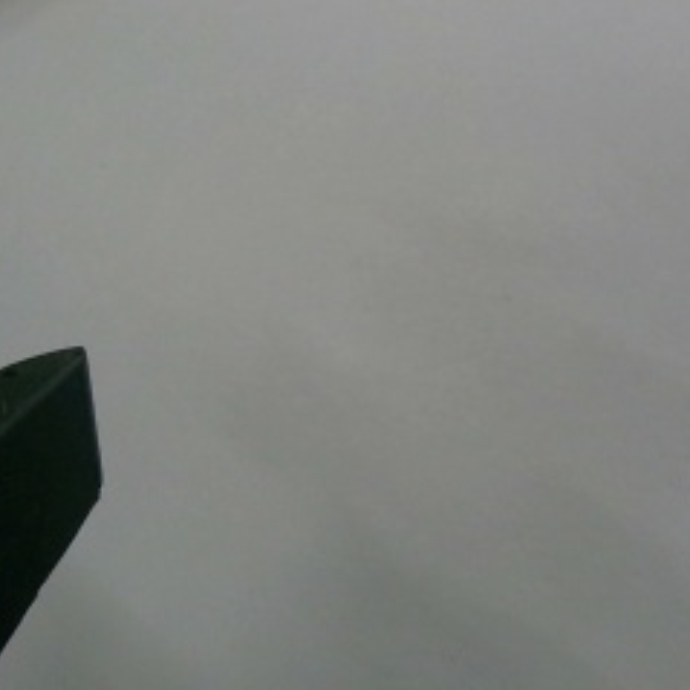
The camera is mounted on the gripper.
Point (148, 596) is 0.0 centimetres above the table.
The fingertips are 8.5 centimetres off the table.
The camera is 18.6 centimetres above the table.
